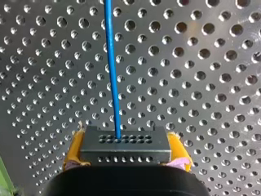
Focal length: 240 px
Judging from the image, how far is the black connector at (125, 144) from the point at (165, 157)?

1.8 cm.

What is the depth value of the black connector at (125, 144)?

10.5 cm.

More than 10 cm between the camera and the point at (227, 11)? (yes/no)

Yes.

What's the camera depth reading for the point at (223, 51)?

19.8 cm.

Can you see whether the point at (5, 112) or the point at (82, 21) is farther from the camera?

The point at (5, 112).

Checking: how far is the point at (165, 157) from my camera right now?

10.4 cm.

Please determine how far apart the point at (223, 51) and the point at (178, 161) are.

12.1 cm.

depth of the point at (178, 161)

11.1 cm.

